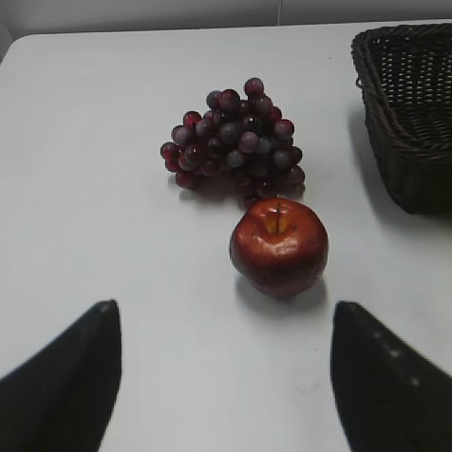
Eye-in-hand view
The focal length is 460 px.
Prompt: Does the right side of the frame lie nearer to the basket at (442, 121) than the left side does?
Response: yes

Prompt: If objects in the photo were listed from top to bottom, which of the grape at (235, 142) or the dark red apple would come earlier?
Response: the grape

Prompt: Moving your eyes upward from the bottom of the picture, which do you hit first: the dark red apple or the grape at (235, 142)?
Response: the dark red apple

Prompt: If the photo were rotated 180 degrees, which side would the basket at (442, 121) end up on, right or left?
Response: left

